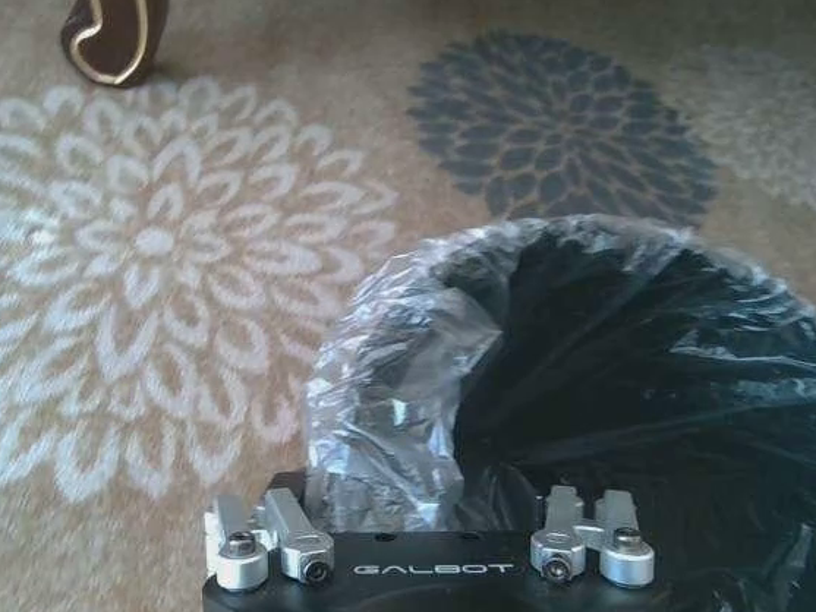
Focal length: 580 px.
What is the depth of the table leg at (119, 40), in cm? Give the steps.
True size ≈ 9.2 cm
Endpoints: (60, 40), (160, 40)
Size in the image = 160 - 60 = 100 px
Distance from the camera = focal length * true size / size in the image = 580 * 9.2 / 100 = 53.4 cm
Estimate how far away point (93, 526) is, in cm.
37.5
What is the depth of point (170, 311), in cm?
46.3
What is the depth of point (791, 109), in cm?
79.5
